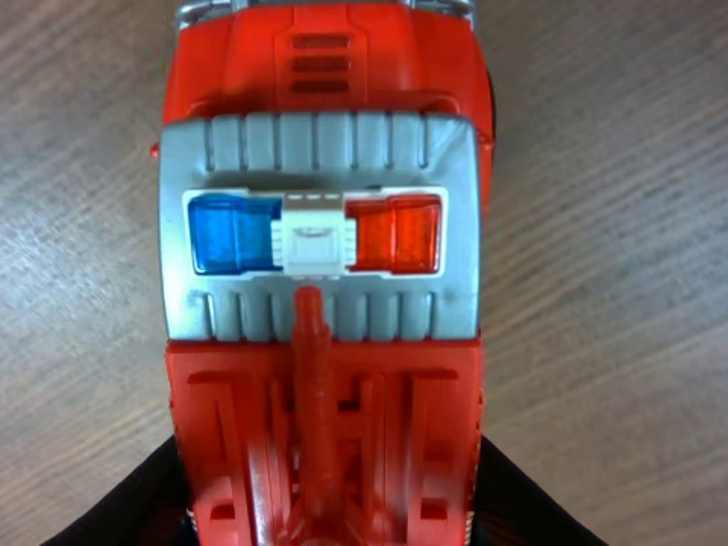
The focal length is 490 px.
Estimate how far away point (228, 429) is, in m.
0.069
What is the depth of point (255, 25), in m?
0.068
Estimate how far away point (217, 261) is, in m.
0.065
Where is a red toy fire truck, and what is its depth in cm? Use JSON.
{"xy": [326, 141], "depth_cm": 6.3}
